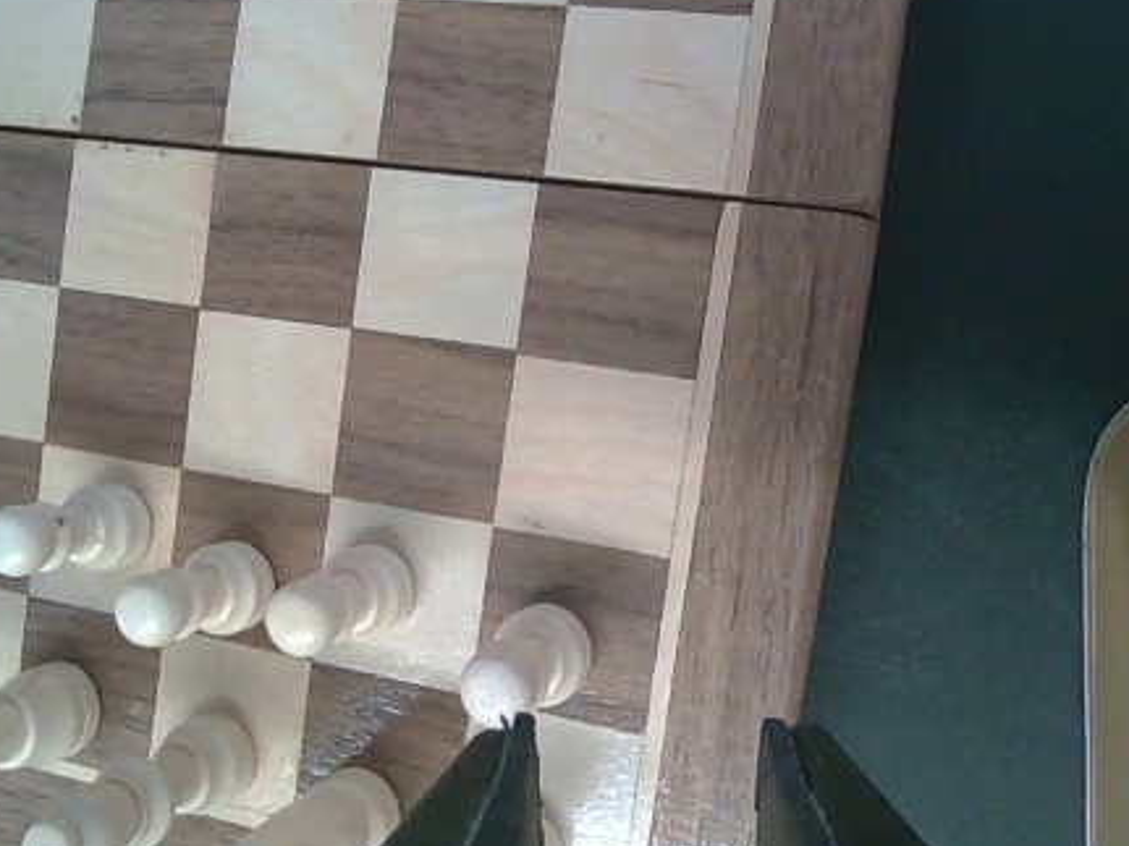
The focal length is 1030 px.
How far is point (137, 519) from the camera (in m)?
0.185
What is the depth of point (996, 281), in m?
0.178
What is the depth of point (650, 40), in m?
0.166
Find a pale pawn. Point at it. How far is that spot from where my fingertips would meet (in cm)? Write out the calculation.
Where the fingertips would meet: at (647, 781), depth ≈ 9.6 cm
Pale pawn: at (357, 593), depth ≈ 16.5 cm
Forward = object depth - fingertip depth = 16.5 - 9.6 = 6.9 cm
Right of the fingertips ≈ -4.5 cm
Down from the fingertips ≈ -0.6 cm
Total distance = √(forward² + right² + down²) = √(6.9² + (-4.5)² + (-0.6)²) = 8.3 cm
